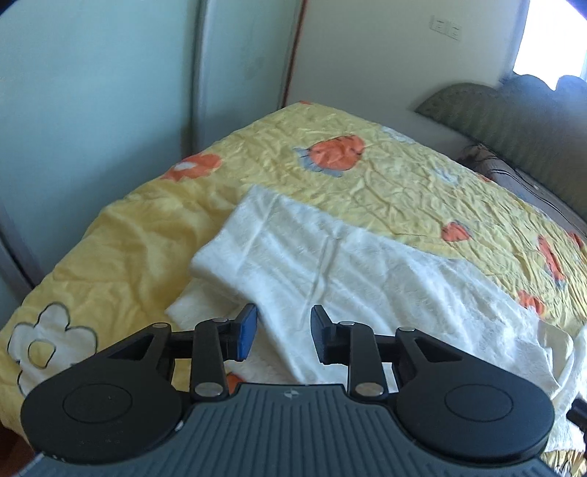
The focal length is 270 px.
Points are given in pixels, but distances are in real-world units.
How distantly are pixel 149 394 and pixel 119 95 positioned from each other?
0.743 m

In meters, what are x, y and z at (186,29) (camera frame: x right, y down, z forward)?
(-0.306, -0.642, 0.576)

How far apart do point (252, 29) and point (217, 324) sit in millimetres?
1140

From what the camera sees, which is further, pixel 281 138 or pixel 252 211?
pixel 281 138

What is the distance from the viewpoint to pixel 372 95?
1.256 meters

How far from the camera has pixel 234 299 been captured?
0.203m

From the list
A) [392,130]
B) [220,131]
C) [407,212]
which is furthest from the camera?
[220,131]

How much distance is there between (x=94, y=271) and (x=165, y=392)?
22.2 centimetres

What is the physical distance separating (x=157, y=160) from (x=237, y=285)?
75.7cm

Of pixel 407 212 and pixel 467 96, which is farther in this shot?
pixel 467 96

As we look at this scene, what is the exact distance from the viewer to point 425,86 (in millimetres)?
1101

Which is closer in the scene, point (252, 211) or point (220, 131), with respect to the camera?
point (252, 211)

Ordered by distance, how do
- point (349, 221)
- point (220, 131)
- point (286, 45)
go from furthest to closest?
point (286, 45)
point (220, 131)
point (349, 221)

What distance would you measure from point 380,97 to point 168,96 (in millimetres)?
1073

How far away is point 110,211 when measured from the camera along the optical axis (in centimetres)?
26.9

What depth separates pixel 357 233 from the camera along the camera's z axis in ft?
0.950

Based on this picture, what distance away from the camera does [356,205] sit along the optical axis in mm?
379

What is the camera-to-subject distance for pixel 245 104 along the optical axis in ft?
3.550

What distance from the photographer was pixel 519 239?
0.444 meters

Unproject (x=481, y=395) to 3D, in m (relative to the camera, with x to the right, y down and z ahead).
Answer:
(0.048, 0.037, 0.048)

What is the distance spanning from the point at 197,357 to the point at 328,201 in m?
0.318

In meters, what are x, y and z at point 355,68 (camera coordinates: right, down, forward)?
(0.345, -0.934, 1.191)

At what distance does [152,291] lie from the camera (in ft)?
0.688
